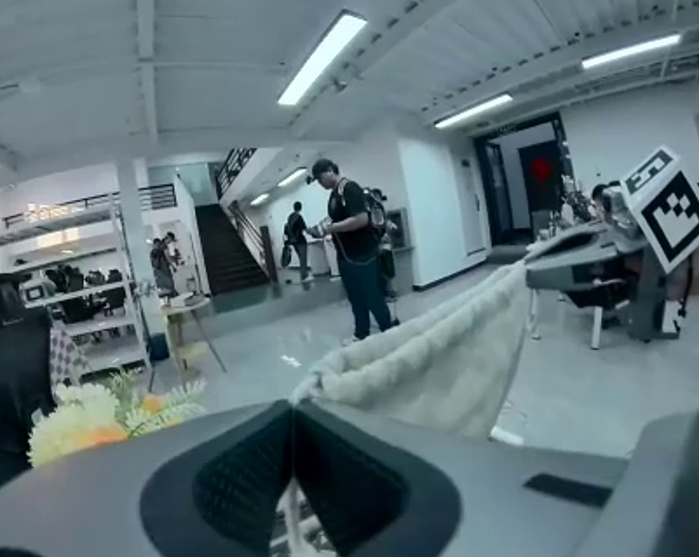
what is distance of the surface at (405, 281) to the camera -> Somewhere near 4.16 metres.
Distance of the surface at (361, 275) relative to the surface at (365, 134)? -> About 2.93 metres apart.
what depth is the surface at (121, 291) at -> 2.46 metres, roughly.
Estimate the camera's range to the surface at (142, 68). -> I'd say 1.26 metres.
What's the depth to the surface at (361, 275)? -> Looks like 2.37 metres.
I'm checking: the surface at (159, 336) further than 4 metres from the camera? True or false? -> False
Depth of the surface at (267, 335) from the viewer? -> The camera is 3.17 metres from the surface at (267, 335).
